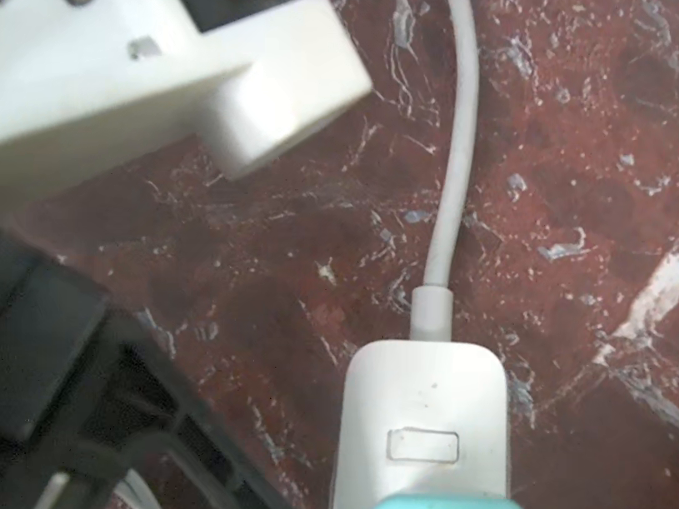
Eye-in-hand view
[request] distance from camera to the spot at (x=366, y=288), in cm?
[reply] 17.4 cm
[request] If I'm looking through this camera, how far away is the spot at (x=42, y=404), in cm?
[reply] 7.3 cm
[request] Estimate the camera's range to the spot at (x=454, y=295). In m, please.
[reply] 0.169 m
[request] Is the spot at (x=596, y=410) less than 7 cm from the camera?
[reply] No
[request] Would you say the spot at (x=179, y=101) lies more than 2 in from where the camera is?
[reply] Yes
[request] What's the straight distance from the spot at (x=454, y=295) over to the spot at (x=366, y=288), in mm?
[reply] 27 mm
